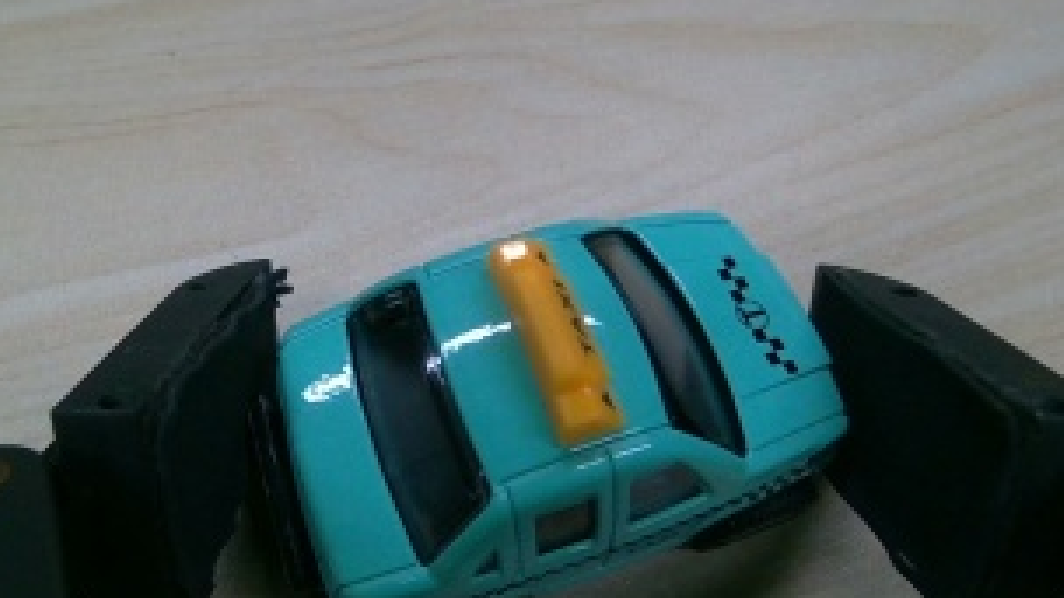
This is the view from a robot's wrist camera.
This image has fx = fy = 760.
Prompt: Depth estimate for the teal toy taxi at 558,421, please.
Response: About 6.2cm.

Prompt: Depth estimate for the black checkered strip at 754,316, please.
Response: About 7.9cm.

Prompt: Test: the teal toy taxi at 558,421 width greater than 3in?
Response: No.

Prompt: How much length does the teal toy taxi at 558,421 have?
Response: About 5.5cm.

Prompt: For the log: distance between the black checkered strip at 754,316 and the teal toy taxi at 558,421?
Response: About 2.8cm.

